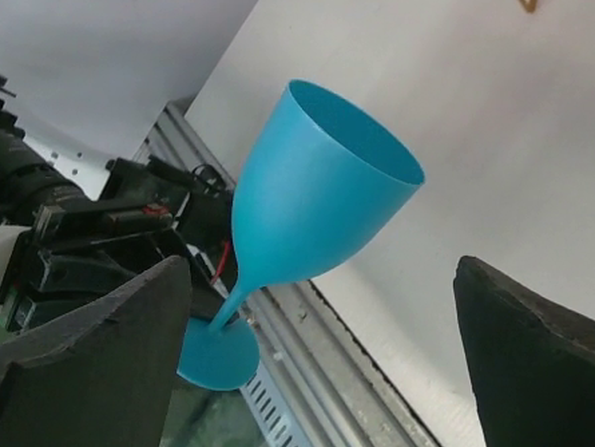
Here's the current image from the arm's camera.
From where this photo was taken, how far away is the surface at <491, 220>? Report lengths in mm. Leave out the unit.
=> 395
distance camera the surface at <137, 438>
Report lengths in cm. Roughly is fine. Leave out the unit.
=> 11
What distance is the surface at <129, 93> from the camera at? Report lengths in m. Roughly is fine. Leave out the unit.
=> 0.81
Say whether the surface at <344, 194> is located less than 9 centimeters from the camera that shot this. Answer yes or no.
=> No
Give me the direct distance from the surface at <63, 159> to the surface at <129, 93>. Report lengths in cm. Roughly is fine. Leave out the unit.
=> 30
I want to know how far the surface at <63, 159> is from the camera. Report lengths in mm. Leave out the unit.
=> 543
